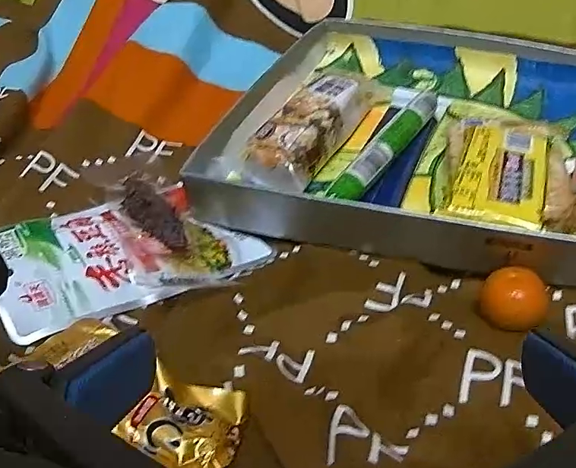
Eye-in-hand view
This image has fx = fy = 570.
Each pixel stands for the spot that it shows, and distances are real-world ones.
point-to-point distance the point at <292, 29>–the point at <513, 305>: 34.1cm
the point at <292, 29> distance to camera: 48.9cm
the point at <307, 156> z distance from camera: 33.8cm
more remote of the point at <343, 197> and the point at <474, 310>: the point at <343, 197>
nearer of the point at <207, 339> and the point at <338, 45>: the point at <207, 339>
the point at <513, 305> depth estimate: 24.8cm
